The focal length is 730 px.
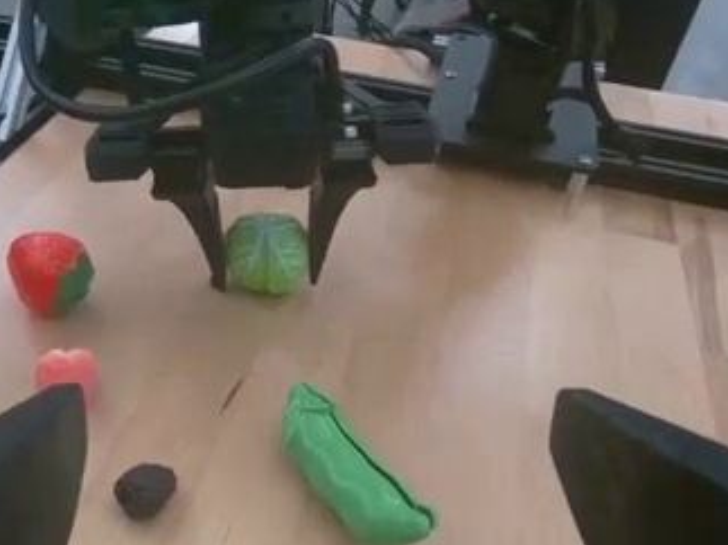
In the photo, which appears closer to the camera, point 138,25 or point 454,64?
point 138,25

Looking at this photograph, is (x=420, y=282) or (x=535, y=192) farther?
(x=535, y=192)

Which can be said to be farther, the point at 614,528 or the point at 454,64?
the point at 454,64

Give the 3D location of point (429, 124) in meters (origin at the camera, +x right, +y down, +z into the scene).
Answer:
(0.033, -0.081, 0.416)

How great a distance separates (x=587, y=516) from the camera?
102mm

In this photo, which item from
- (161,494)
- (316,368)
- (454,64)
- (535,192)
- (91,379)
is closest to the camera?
(161,494)

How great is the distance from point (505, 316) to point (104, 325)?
0.763 ft

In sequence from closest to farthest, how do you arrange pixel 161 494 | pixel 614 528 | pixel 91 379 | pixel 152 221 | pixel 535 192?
pixel 614 528
pixel 161 494
pixel 91 379
pixel 152 221
pixel 535 192

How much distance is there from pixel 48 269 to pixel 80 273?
17 millimetres

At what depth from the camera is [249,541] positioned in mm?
304

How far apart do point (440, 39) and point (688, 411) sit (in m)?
0.432

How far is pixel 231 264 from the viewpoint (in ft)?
1.358

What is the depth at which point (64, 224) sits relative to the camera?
18.01 inches

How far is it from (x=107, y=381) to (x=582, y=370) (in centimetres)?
25.6

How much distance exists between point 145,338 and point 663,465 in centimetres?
33.6

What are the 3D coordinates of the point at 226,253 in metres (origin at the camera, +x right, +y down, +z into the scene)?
(-0.080, -0.011, 0.414)

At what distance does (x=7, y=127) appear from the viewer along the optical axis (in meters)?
0.521

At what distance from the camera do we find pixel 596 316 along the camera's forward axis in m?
0.458

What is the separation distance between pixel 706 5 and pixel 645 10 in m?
1.492

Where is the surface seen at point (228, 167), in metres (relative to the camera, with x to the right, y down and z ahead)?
(-0.069, -0.053, 0.367)

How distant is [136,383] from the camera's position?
0.362 metres

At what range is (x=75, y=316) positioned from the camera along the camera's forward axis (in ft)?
1.288

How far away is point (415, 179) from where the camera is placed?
0.555 m
